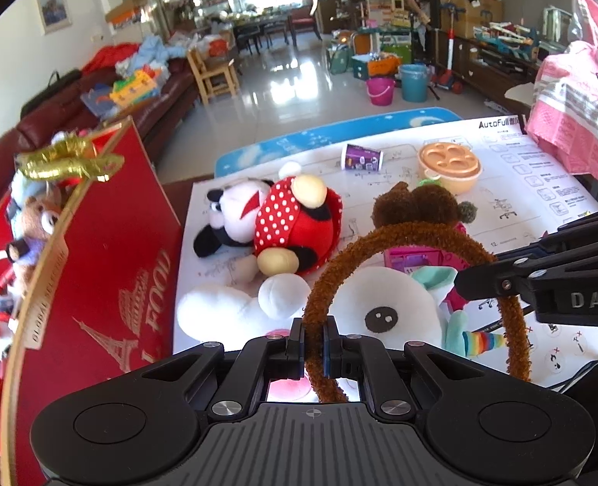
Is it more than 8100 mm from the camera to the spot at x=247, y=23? no
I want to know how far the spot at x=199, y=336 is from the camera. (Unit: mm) 227 mm
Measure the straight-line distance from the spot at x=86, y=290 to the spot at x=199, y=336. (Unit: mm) 110 mm
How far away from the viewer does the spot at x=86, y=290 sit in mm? 196 mm
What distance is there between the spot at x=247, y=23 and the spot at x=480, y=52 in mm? 3750 mm
